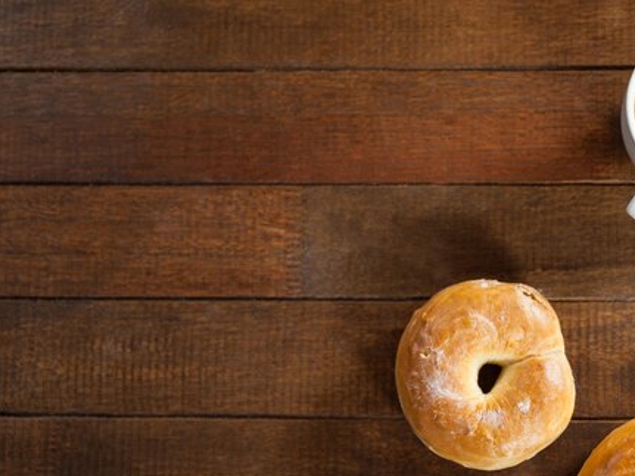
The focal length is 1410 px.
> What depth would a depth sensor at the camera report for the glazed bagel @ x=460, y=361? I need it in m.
Depth: 0.742 metres.
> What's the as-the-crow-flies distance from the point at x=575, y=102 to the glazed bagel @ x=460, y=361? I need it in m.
roughly 0.170 metres
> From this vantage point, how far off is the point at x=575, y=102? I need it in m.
Around 0.800 metres.
